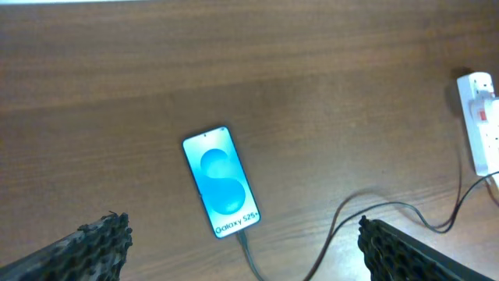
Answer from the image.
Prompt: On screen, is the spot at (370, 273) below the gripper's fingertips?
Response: yes

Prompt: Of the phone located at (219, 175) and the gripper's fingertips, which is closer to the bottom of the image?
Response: the gripper's fingertips

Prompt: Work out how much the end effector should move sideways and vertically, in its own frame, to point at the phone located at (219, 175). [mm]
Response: left: 46 millimetres, down: 144 millimetres

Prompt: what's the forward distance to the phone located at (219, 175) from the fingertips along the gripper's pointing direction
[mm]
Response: about 252 millimetres

